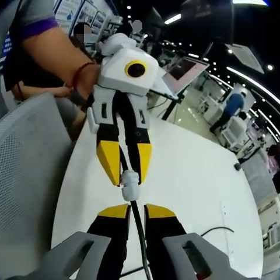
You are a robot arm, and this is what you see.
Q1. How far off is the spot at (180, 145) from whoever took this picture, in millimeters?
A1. 562

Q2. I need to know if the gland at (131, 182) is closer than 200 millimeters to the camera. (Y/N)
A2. Y

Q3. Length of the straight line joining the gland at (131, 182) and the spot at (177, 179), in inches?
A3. 12.9

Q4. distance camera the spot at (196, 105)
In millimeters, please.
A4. 4229

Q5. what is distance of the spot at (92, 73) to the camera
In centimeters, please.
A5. 17.8

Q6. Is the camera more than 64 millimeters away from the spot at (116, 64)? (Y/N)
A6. Y

